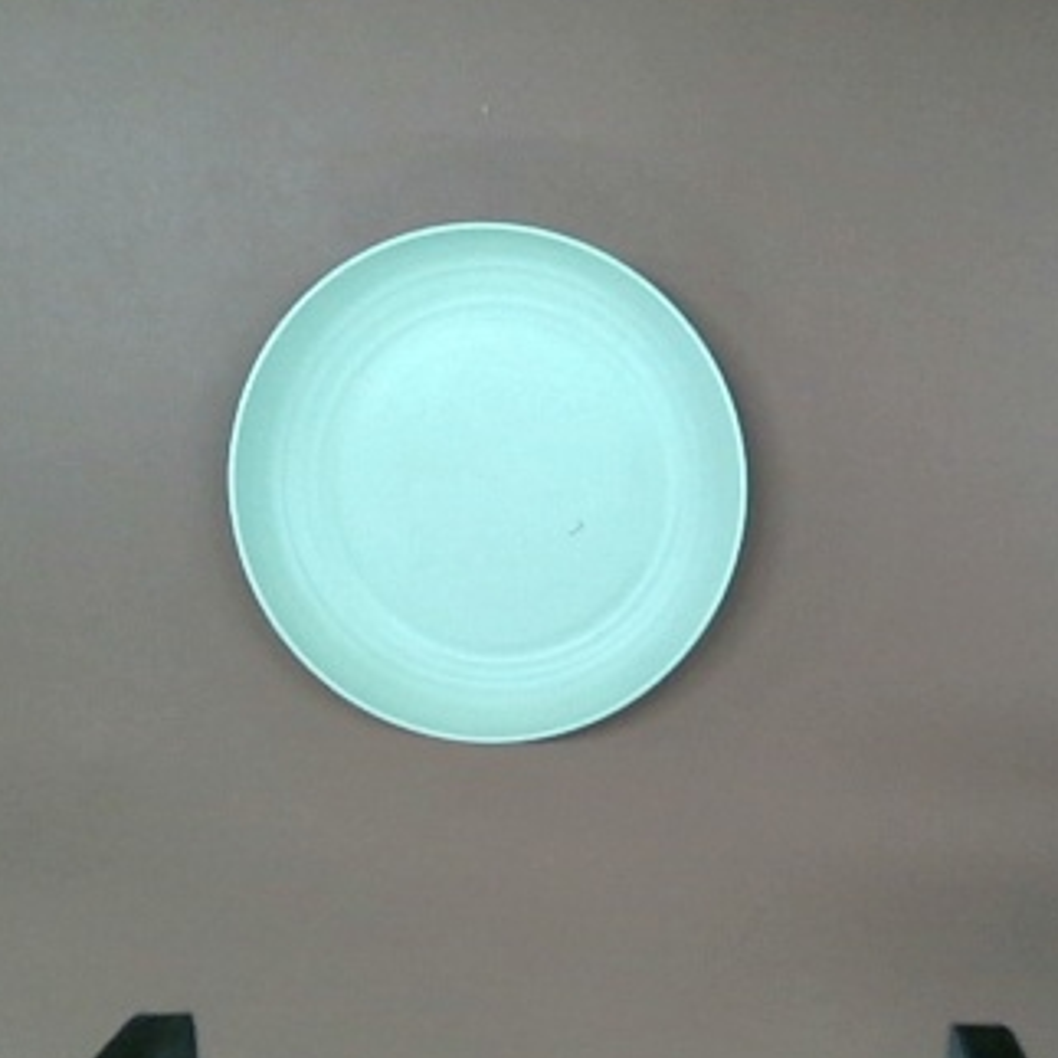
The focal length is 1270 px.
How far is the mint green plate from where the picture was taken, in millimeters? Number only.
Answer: 573
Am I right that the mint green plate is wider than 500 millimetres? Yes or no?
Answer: no
